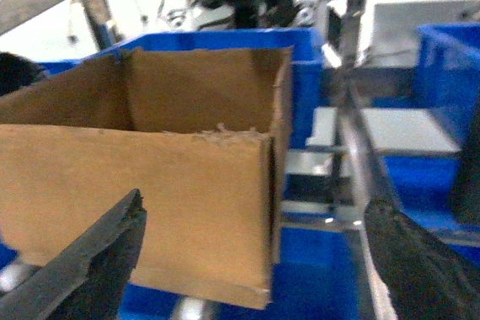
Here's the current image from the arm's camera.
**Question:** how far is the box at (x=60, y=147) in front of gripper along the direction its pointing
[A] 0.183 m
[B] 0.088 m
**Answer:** A

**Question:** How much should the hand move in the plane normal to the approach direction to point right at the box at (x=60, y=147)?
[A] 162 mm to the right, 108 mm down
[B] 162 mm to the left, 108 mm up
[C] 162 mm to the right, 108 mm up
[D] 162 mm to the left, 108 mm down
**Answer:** D

